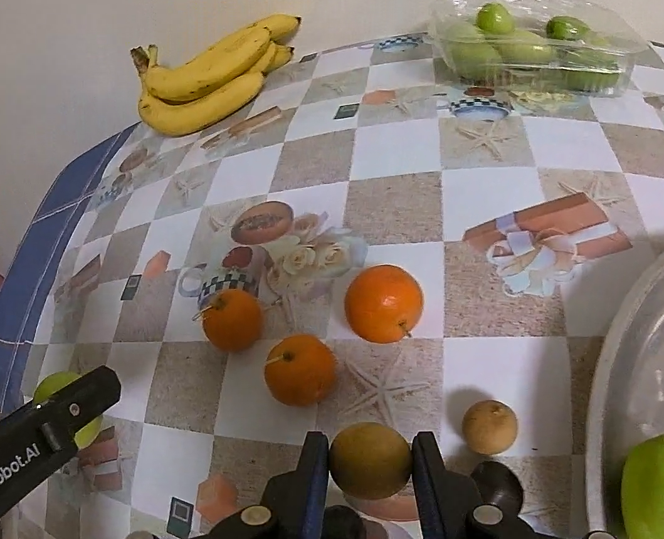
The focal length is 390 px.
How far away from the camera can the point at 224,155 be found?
0.360m

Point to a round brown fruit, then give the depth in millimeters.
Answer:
(369, 460), 100 millimeters

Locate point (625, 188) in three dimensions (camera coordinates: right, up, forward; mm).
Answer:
(191, 66, 200)

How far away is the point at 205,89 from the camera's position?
387 millimetres

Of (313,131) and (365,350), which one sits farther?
(313,131)

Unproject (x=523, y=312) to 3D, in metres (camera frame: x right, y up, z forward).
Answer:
(0.100, -0.020, 0.184)

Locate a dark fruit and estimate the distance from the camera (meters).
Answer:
[341, 530], 0.140 meters

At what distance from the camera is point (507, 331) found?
181mm

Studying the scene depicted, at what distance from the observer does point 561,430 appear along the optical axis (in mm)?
146

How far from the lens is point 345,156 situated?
293mm

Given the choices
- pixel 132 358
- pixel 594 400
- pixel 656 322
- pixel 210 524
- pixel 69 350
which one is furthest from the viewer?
pixel 69 350

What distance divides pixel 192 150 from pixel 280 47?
169 millimetres

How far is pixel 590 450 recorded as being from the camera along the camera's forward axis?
4.40 inches

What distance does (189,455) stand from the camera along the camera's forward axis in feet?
0.675

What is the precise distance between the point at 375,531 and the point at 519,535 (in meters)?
0.120

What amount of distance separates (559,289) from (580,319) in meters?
0.021

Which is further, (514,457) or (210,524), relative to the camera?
(210,524)

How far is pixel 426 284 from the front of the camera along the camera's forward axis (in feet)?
0.694

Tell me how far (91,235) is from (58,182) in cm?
33.8
